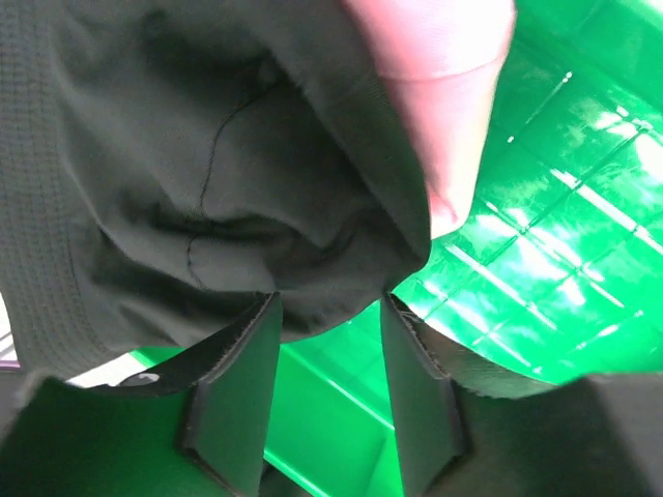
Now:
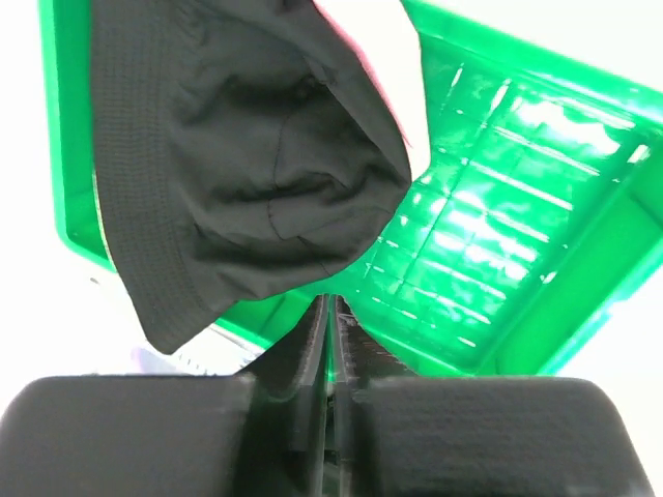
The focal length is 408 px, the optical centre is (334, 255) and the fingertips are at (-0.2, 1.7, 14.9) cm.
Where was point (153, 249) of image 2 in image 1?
[37, 249]
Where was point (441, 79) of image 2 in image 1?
[524, 91]
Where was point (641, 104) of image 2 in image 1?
out of view
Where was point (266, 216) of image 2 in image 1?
[185, 262]
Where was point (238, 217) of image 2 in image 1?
[148, 247]
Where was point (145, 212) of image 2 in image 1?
[27, 194]
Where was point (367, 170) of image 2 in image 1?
[358, 226]
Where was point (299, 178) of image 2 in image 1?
[242, 218]
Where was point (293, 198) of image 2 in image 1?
[229, 245]
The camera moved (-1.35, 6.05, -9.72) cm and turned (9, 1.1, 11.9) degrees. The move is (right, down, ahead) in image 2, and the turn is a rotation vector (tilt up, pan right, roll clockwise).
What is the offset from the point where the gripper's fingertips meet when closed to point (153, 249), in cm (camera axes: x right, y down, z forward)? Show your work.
Same point in image 1: (37, 249)
Lens distortion: small
With the camera's turn undone = (37, 249) rotated by (-9, -1.1, -11.9) degrees = (30, 378)
Disparity in y = 378 − 249 = 129 px
Pixels from centre = 378 − 255 = 123 px
Depth = (focal length × move down − pixels from centre × move ahead) ÷ disparity = (408 × 6.05 − 123 × (-9.72)) ÷ 129 = (2468.4 − (-1195.56)) ÷ 129 = 3663.96 ÷ 129 = 28.4 cm
Right of the camera = (x − centre x) × depth ÷ focal length = (153 − 334) × 28.4 ÷ 408 = -12.6 cm
Down from the camera = (y − centre y) × depth ÷ focal length = (249 − 255) × 28.4 ÷ 408 = -0.4 cm
From the fingertips = (right, down, depth) − fingertips = (-12.6, -0.4, 28.4) − (-0.2, 1.7, 14.9) = (-12.4, -2.1, 13.5) cm
Between the fingers? no
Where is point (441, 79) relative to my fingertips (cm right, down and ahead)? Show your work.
Same point in image 1: (524, 91)
Lens distortion: small
With the camera's turn undone = (524, 91) rotated by (-9, -1.1, -11.9) degrees = (476, 130)
Disparity in y = 130 − 79 = 51 px
Pixels from centre = 130 − 255 = -125 px
Depth = (focal length × move down − pixels from centre × move ahead) ÷ disparity = (408 × 6.05 − (-125) × (-9.72)) ÷ 51 = (2468.4 − 1215) ÷ 51 = 1253.4 ÷ 51 = 24.6 cm
Right of the camera ≈ 6.5 cm
Down from the camera ≈ -10.7 cm
From the fingertips = (right, down, depth) − fingertips = (6.5, -10.7, 24.6) − (-0.2, 1.7, 14.9) = (6.7, -12.4, 9.7) cm
Between the fingers? no
